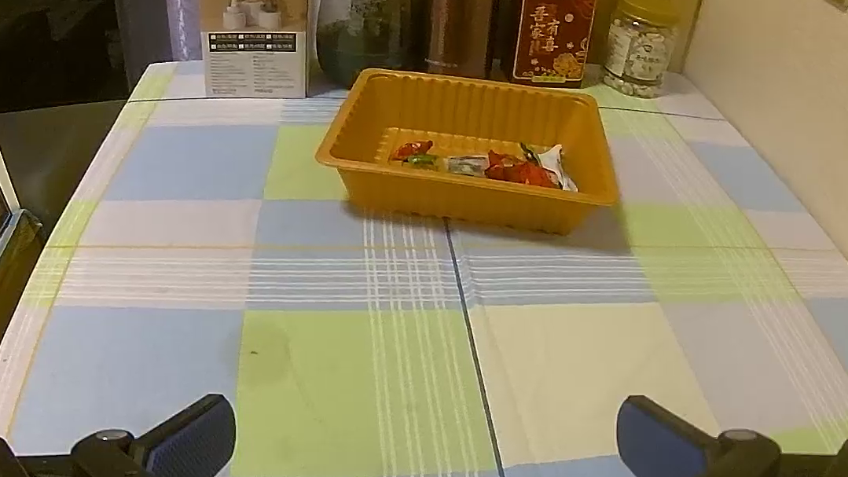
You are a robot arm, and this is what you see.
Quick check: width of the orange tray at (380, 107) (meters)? Around 0.277m, I'd say.
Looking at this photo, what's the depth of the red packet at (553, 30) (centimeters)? 74.4cm.
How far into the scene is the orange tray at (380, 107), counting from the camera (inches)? Somewhere near 26.5in.
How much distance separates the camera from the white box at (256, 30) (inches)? That's 25.8in.
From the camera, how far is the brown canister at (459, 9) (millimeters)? Roughly 706mm.
